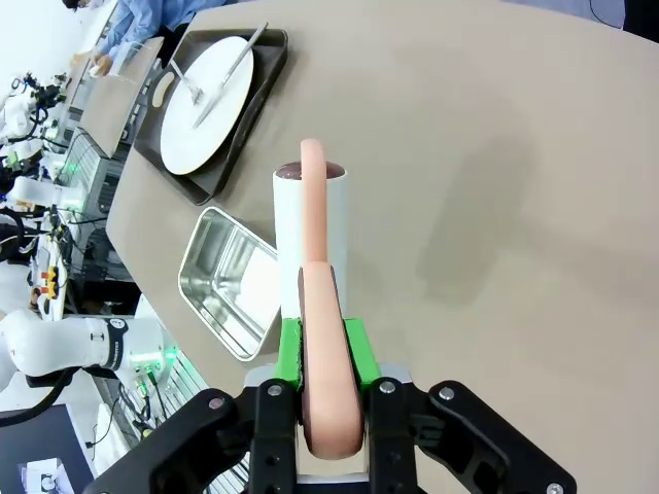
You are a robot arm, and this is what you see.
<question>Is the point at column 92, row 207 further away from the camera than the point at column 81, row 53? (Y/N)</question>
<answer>N</answer>
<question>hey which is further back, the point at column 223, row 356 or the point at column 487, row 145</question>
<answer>The point at column 223, row 356 is the farther one.</answer>
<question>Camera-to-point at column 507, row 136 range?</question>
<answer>Around 301 mm.</answer>
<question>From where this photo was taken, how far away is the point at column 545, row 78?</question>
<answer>It's about 281 mm away.</answer>
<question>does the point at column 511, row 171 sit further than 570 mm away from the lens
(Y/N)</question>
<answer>N</answer>
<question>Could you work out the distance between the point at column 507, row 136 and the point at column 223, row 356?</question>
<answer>Around 430 mm, point to point.</answer>
